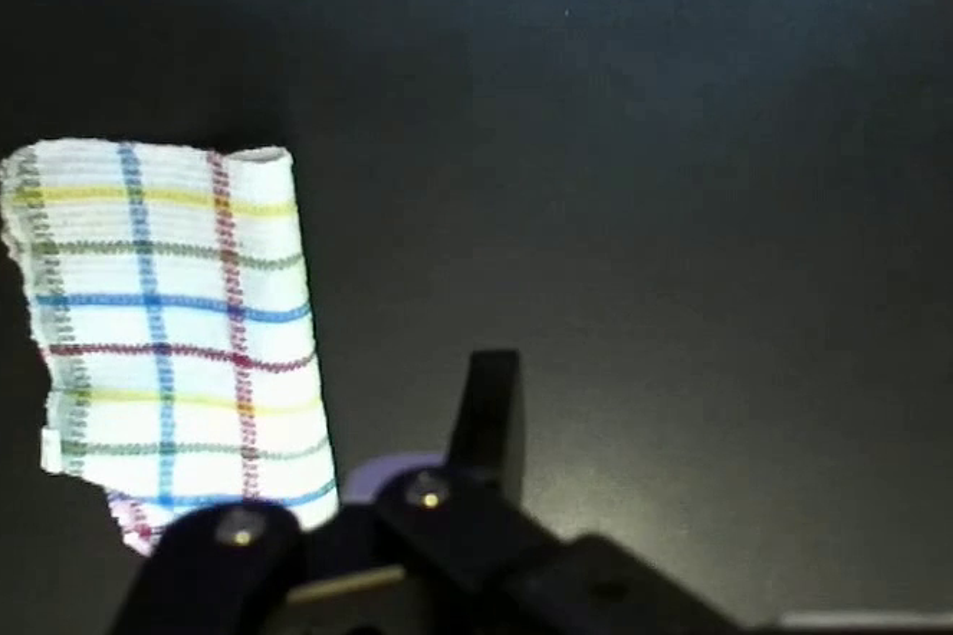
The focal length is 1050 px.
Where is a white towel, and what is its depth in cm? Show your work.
Pixel: (174, 329)
Opposite edges: (40, 355), (312, 317)
Span in pixels = sqrt((312 - 40)**2 + (355 - 317)**2) = 275 px
Actual span ~ 13.5 cm
Distance from the camera = focal length * actual span / span in pixels = 1050 * 13.5 / 275 = 51.5 cm
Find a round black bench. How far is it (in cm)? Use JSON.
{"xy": [697, 206], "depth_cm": 56.5}
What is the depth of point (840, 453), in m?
0.663
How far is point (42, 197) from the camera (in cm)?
49.7
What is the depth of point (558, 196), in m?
0.548
